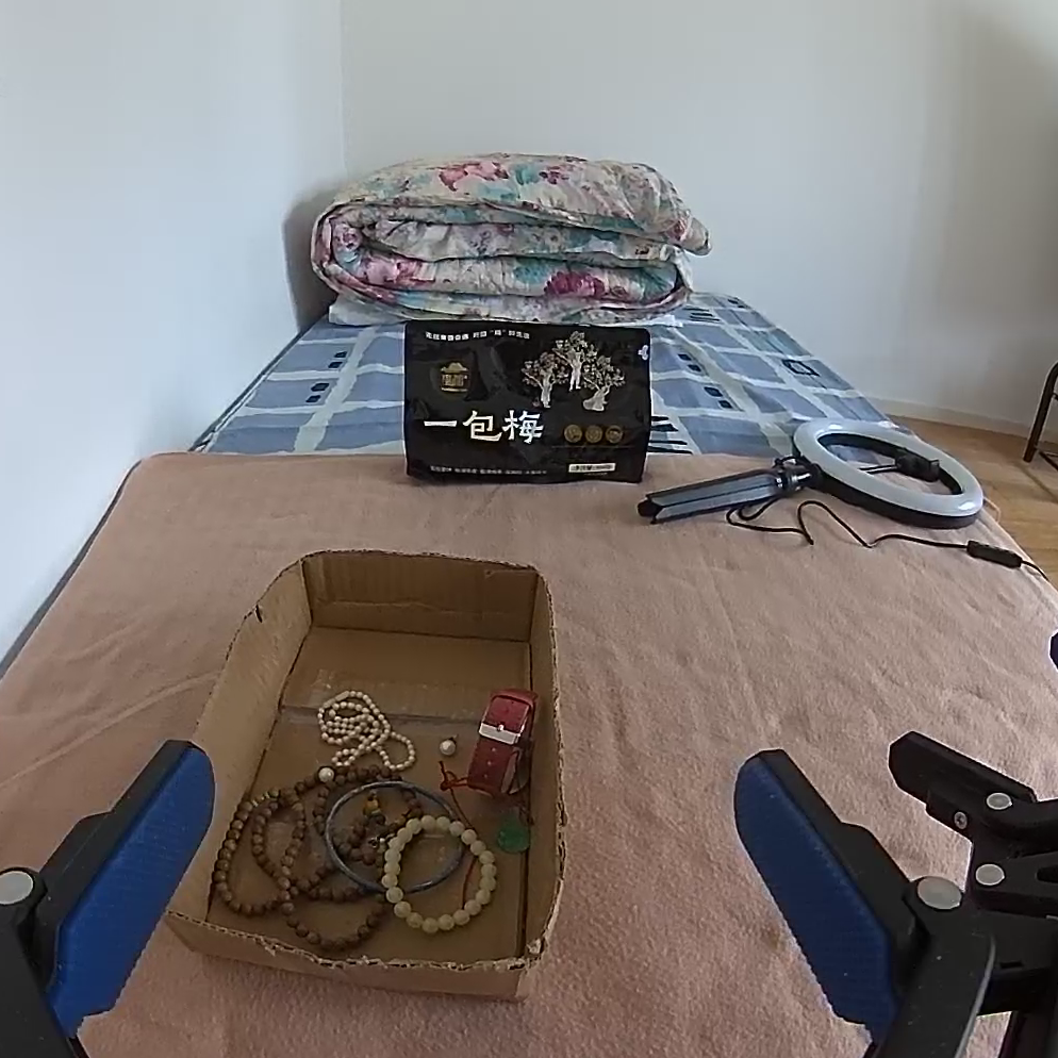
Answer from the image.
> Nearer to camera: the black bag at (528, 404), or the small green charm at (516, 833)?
the small green charm
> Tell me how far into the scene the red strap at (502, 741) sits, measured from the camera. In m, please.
approx. 0.310 m
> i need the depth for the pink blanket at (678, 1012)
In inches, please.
approx. 9.3 in
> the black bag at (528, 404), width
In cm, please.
approx. 15.1 cm
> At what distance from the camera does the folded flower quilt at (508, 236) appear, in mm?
approx. 1103 mm
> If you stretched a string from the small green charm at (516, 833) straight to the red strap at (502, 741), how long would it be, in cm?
approx. 5.4 cm
